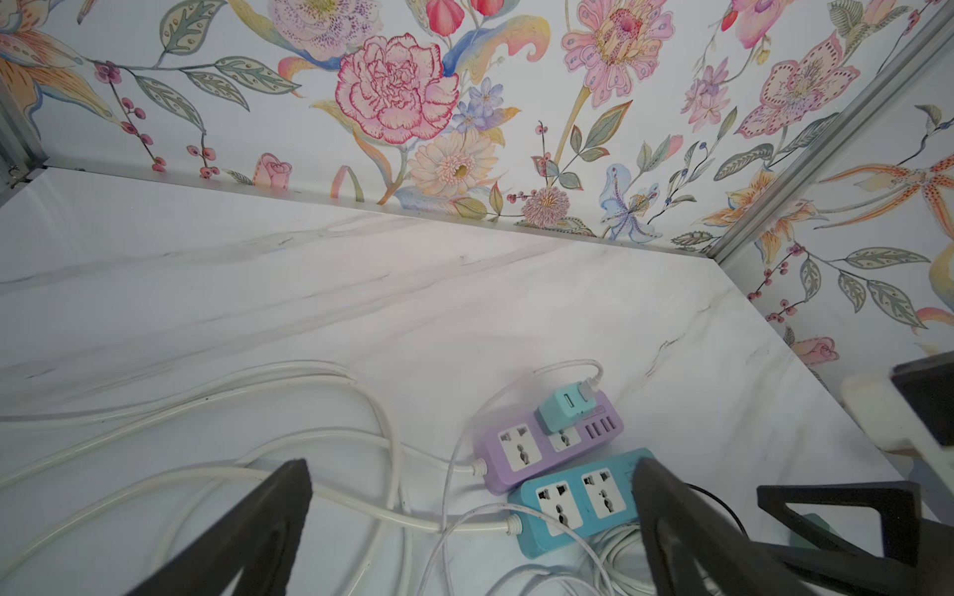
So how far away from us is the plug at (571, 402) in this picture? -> Roughly 11.9in.
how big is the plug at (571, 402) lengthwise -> 2.2in, roughly.
